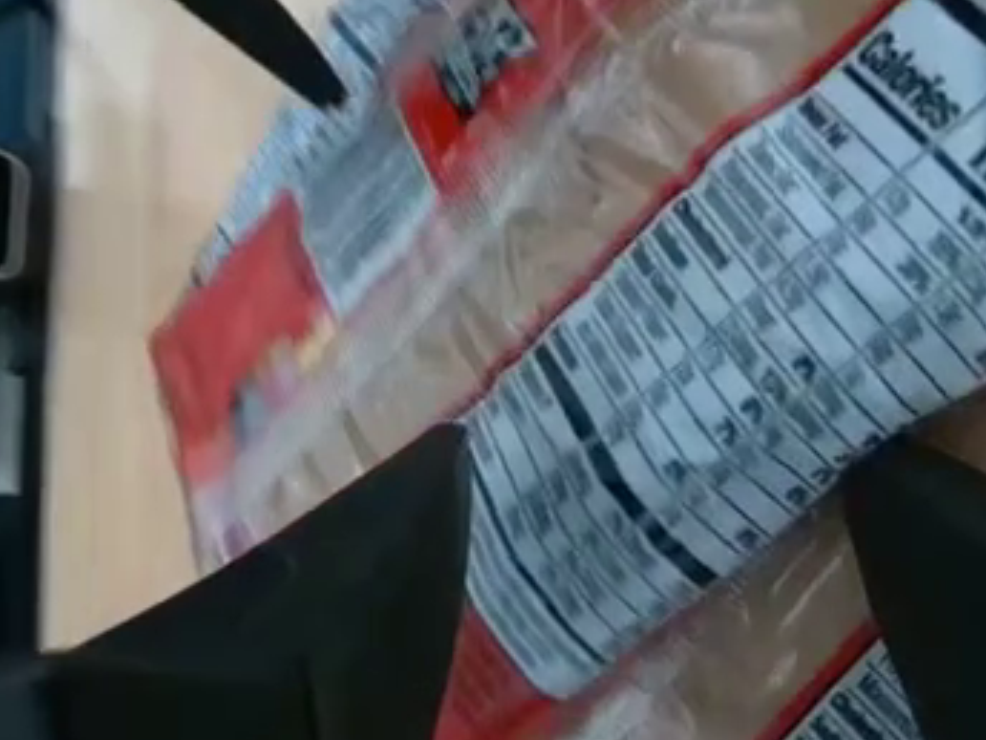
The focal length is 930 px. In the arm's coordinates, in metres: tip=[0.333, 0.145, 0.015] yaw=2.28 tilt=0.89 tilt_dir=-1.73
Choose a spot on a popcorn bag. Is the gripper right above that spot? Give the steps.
Popcorn bag: pixel (950, 30)
Spot straight below the gripper: (672, 456)
Offset right in the image ≈ 0.037 m
Offset up in the image ≈ 0.042 m
Image right, in the arm's axes = (cos(yaw), sin(yaw)) = (cos(2.28), sin(2.28)) = (-0.651, 0.759)
Image up, in the arm's axes = (-sin(yaw), cos(yaw)) = (-0.759, -0.651)
Move = offset right × image right + offset up × image up = 0.037 × (-0.651, 0.759) + 0.042 × (-0.759, -0.651) = (-0.056, 0.001) m
Target = tip + move = (0.333, 0.145) + (-0.056, 0.001) = (0.277, 0.146) m
Distance to move = √((-0.056)² + 0.001²) = 0.056 m
Lined up (within 0.02 m)? 0.056 ≥ 0.02, so no
